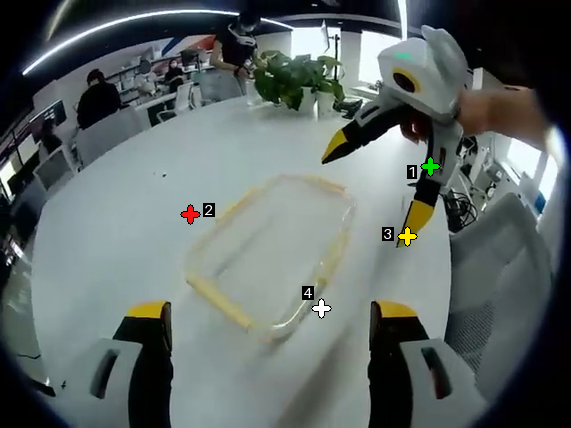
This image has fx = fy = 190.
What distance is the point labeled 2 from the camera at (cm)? 28.7
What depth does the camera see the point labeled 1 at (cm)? 12.7
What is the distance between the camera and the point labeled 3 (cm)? 14.8
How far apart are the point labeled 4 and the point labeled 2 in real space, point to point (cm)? 24.1
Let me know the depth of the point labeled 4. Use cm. 18.7
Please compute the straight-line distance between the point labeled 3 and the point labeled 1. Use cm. 7.0
